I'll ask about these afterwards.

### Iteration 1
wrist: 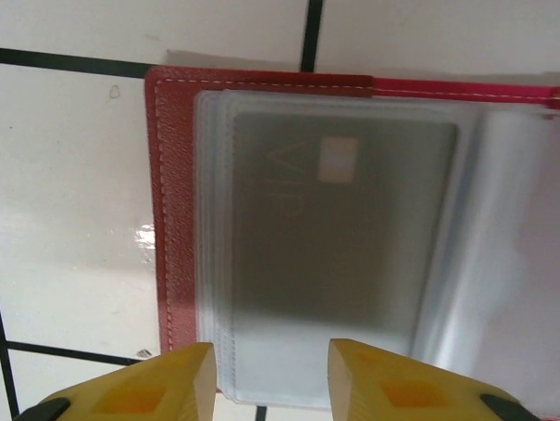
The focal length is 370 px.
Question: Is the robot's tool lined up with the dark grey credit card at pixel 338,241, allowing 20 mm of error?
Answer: No.

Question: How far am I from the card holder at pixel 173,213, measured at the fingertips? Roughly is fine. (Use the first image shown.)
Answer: 49 mm.


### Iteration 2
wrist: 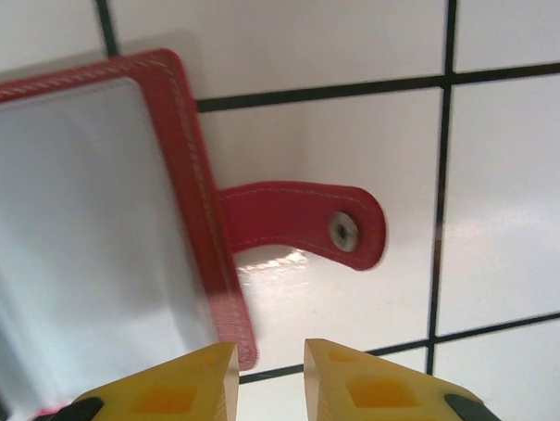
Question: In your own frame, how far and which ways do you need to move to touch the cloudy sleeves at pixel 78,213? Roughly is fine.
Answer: 55 mm to the left, then 29 mm up, then 26 mm forward.

